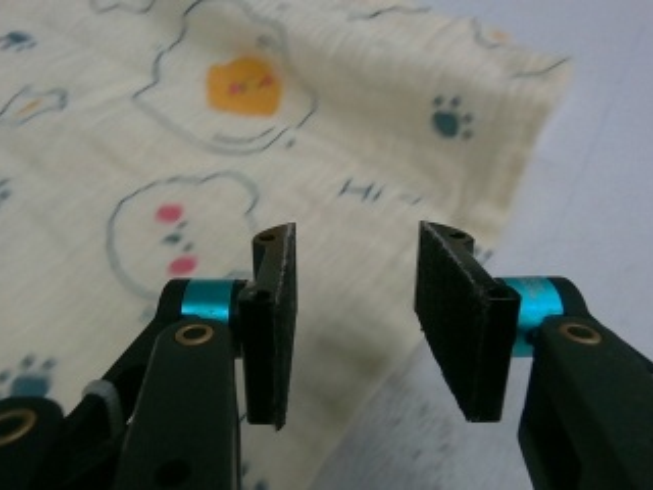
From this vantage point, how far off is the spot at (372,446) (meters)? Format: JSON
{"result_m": 0.113}

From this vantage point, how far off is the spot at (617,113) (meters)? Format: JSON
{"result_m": 0.189}

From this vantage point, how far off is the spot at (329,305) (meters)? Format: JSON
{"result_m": 0.134}

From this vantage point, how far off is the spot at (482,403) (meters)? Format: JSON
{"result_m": 0.074}

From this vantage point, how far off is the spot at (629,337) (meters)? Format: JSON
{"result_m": 0.134}

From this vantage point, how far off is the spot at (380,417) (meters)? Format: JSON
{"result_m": 0.117}

